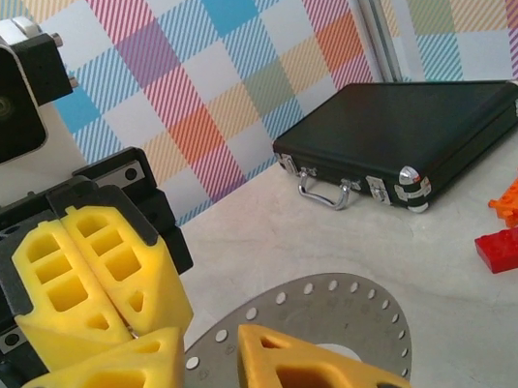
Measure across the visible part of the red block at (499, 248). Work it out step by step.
Physical size ≈ 3.6 cm
Edges: (495, 233), (505, 270)
Size in the image = √((505 - 495)² + (270 - 233)²) = 38 px
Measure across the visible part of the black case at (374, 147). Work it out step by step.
Physical size ≈ 30.5 cm
Edges: (274, 149), (492, 145)
Size in the image = √((492 - 274)² + (149 - 145)²) = 218 px
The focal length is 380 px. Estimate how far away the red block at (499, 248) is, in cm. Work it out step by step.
Depth = focal length × physical size / size in the image = 380 × 3.6 / 38 = 36.0 cm
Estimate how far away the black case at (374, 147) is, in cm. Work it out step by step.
Depth = focal length × physical size / size in the image = 380 × 30.5 / 218 = 53.2 cm
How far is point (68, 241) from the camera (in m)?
0.129
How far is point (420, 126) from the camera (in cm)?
48.4
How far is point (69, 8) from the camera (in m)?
0.623
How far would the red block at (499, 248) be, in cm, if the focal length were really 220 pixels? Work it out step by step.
Depth = focal length × physical size / size in the image = 220 × 3.6 / 38 = 20.8 cm
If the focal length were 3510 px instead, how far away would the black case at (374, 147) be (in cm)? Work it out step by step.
Depth = focal length × physical size / size in the image = 3510 × 30.5 / 218 = 491.1 cm
